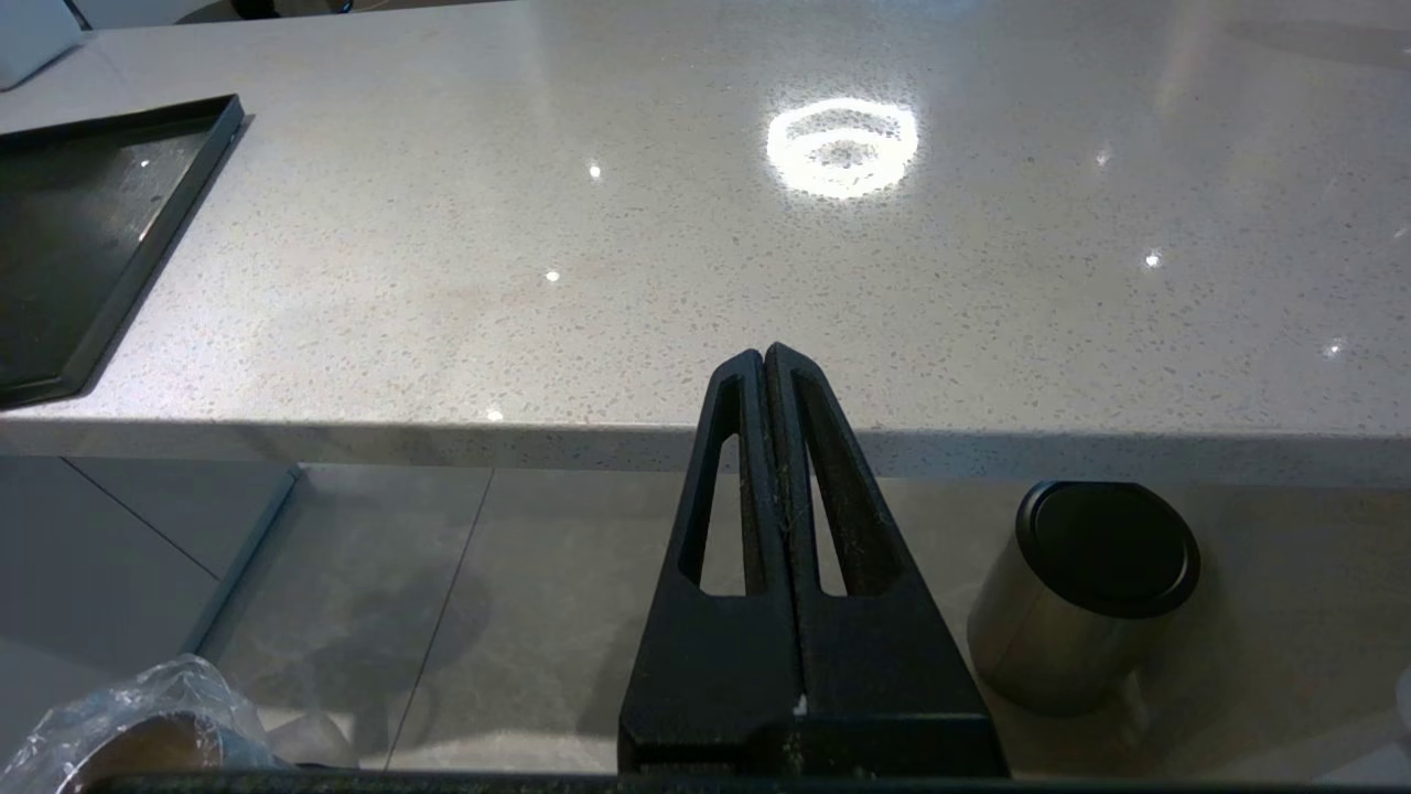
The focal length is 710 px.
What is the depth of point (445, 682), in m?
1.096
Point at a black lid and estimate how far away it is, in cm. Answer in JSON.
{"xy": [1109, 549], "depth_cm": 82.6}
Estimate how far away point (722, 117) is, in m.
0.533
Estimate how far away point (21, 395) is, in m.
0.393
